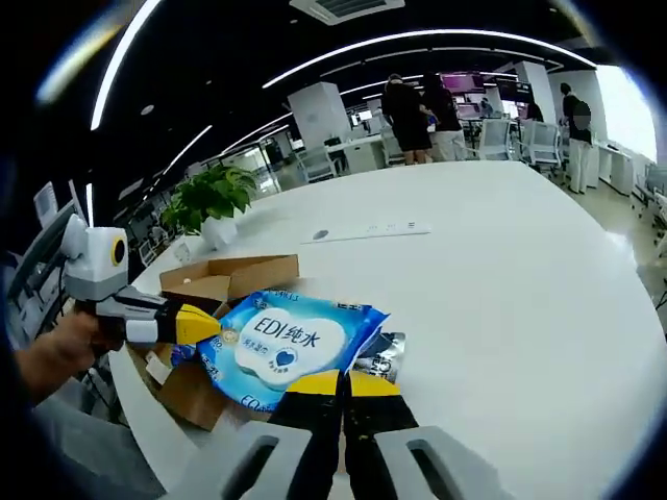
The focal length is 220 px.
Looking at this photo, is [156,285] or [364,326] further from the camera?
[156,285]

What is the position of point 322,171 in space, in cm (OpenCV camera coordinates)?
(-30.8, -147.1, 310.9)

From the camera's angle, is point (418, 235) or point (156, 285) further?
point (156, 285)

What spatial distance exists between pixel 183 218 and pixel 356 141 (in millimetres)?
2898

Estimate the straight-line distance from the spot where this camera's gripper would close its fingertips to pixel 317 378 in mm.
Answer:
40

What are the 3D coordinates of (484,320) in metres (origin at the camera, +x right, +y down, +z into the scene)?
(0.162, 0.060, 0.211)

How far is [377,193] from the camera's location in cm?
65.8

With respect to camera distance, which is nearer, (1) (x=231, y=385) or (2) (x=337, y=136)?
(1) (x=231, y=385)

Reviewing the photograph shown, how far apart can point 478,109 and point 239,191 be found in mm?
3341

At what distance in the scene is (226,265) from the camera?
460 millimetres

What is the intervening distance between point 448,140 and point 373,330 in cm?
268.5

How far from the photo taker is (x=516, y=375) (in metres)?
0.145

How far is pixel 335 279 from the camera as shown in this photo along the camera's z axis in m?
0.363

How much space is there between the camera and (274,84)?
337.9 centimetres

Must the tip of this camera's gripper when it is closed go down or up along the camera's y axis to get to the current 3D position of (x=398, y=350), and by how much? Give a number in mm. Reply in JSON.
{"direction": "down", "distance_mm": 34}

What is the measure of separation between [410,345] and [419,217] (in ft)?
1.025

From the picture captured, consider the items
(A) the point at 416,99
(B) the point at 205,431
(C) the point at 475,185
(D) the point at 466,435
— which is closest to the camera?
(D) the point at 466,435

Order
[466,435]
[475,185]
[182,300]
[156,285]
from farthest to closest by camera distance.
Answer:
[156,285], [475,185], [182,300], [466,435]

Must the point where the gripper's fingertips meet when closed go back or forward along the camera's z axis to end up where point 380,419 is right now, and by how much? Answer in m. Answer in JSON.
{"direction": "back", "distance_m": 0.066}

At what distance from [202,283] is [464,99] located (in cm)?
359.6

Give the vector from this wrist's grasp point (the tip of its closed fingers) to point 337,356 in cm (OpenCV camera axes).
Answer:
(-1.5, 0.7, 1.8)

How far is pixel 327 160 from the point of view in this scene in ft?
9.820

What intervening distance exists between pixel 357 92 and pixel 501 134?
16.919 feet

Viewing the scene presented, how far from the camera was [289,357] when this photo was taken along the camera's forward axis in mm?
154

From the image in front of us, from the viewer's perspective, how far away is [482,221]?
367mm

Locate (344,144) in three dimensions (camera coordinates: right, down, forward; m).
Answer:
(0.023, -1.877, 2.960)

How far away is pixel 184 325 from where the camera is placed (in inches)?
6.12
